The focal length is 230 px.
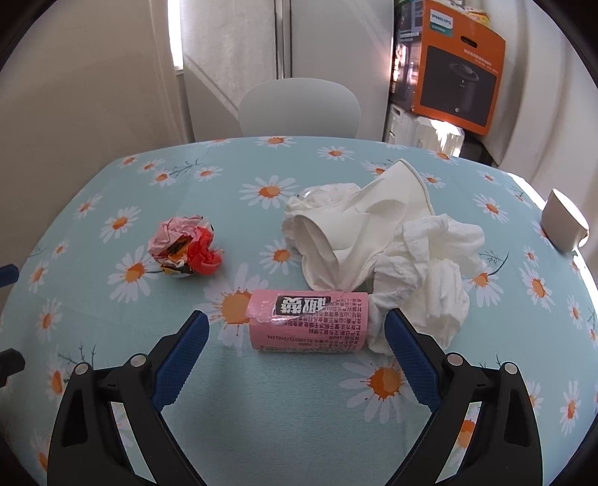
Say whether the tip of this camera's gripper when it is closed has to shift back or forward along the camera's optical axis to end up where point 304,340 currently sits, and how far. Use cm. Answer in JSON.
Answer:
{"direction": "back", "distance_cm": 2.0}

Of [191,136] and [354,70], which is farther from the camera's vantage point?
[191,136]

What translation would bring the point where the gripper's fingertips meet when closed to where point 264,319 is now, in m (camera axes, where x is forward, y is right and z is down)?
(-0.017, -0.016, -0.001)

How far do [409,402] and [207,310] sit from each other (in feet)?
0.47

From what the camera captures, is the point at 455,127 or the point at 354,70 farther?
the point at 354,70

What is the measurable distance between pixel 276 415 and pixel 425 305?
9.8cm

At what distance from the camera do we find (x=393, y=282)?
10.1cm

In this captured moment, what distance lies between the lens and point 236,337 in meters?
0.13

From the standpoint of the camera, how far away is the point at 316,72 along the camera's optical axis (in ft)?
2.61

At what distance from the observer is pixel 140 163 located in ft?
1.09

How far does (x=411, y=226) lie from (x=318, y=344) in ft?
0.24

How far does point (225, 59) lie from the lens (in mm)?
751

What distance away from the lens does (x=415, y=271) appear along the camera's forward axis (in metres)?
0.09

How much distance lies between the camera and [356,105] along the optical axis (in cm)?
60.5

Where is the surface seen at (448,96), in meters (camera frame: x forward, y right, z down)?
(0.594, 0.607, -0.599)

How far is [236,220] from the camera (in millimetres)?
207

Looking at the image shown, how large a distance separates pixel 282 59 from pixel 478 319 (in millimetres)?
1102

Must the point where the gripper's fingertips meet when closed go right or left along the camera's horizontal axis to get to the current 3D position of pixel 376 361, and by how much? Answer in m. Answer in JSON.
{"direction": "right", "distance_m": 0.049}

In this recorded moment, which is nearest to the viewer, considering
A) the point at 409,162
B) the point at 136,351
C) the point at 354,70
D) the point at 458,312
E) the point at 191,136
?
the point at 458,312

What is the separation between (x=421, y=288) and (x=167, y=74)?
40.33 inches

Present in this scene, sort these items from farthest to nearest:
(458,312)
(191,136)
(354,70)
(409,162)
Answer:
(191,136)
(354,70)
(409,162)
(458,312)

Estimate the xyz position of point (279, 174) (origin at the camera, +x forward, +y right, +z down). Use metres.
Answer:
(0.264, -0.016, -0.089)

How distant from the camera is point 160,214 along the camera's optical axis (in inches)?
8.65

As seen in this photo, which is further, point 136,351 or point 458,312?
point 136,351

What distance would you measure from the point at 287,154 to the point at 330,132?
45.3 centimetres

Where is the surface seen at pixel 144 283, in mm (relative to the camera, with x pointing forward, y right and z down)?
(158, -122, 28)

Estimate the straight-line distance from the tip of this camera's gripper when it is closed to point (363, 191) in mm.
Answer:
83
